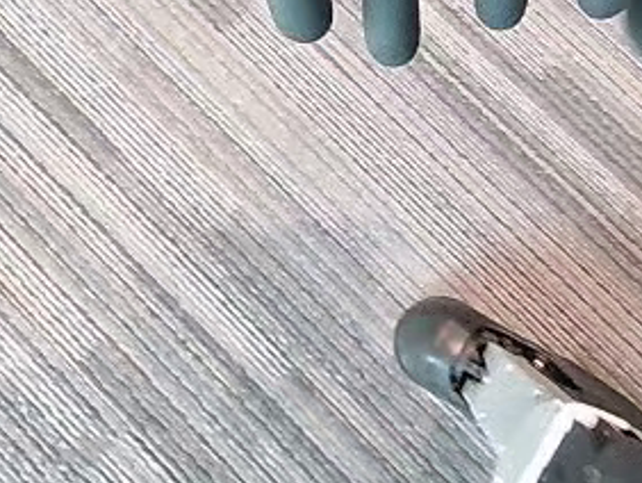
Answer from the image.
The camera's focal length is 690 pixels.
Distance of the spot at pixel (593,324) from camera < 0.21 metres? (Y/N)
N
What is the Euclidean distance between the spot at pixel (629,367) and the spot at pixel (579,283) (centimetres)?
About 6.3 centimetres.
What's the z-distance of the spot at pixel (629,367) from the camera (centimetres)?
The depth is 44.8 centimetres.
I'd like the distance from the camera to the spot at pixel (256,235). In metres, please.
Its depth is about 0.490 metres.
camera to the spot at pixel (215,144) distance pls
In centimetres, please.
50.0 centimetres.
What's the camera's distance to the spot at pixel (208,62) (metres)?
0.508 metres, roughly.
